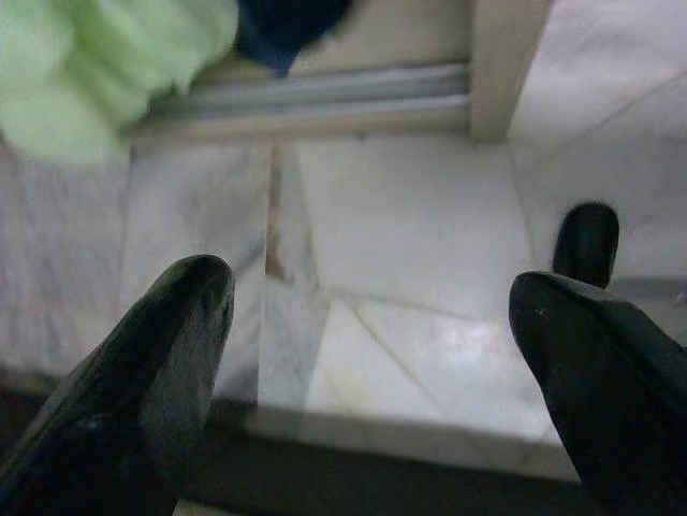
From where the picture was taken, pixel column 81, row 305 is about 83.6 cm away.
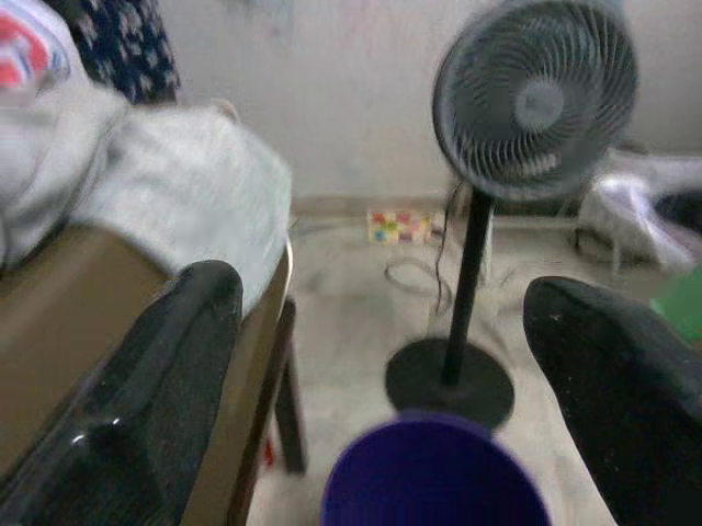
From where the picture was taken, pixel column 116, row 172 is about 26.6 cm away.
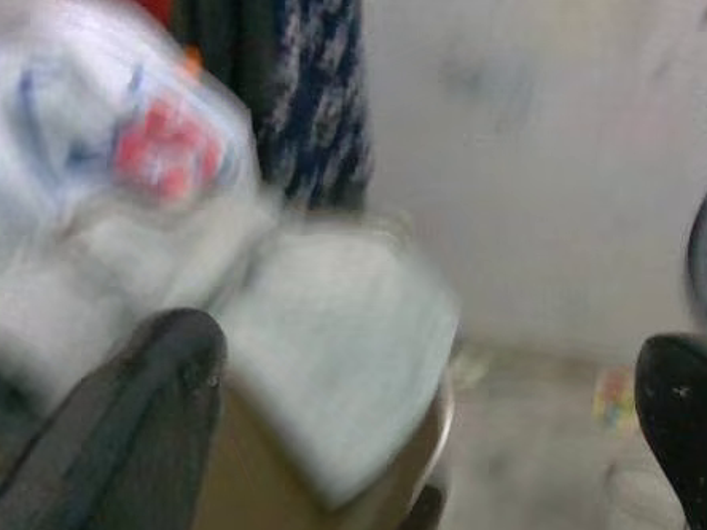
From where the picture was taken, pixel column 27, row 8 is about 37.9 cm away.
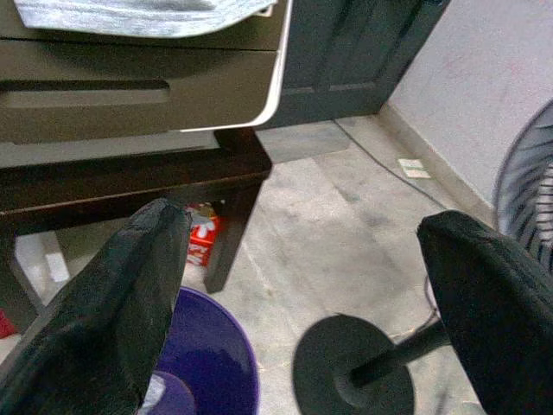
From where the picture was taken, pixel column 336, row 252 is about 100.3 cm away.
